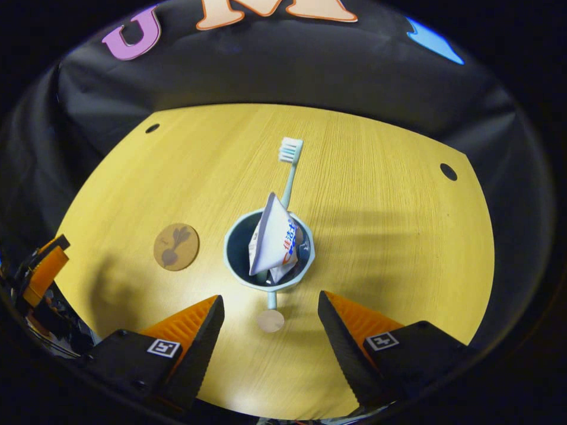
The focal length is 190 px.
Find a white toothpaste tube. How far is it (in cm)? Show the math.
Location: (274, 237)
Endpoints: (254, 231), (295, 246)
Apparent size = sqrt((295 - 254)**2 + (246 - 231)**2) = 44 px
Physical size ~ 2.4 cm
Depth = focal length * physical size / apparent size = 190 * 2.4 / 44 = 10.4 cm
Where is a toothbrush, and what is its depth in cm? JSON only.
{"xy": [289, 151], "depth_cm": 13.6}
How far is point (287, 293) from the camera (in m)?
0.22
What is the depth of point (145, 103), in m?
0.47
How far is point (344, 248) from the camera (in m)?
0.24
